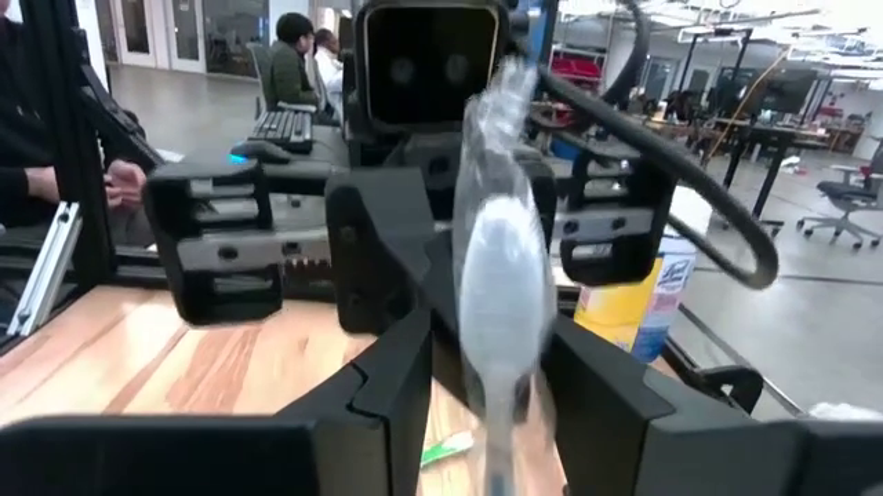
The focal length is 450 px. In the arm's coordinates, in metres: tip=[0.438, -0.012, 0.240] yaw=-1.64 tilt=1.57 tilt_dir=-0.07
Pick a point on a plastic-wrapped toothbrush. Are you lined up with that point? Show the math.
Plastic-wrapped toothbrush: pixel (501, 296)
Going straight down, the gripper lands: below the picture
Error right in the picture: about -0.002 m
Error up in the picture: about -0.019 m (measured in the arm's xy plane; from this camera angle, the point appears above the landing spot)
Picture right, in the arm's axes = (cos(yaw), sin(yaw)) = (cos(-1.64), sin(-1.64)) = (-0.069, -0.998)
Picture up, in the arm's axes = (-sin(yaw), cos(yaw)) = (0.998, -0.069)
Move = error right * picture right + error up * picture up = -0.002 * (-0.069, -0.998) + (-0.019) * (0.998, -0.069) = (-0.019, 0.003) m
New position = tip + move = (0.438, -0.012) + (-0.019, 0.003) = (0.419, -0.009) m
Distance to move = sqrt((-0.019)^2 + 0.003^2) = 0.019 m
Lined up (within 0.02 m)? 0.019 < 0.02, so yes
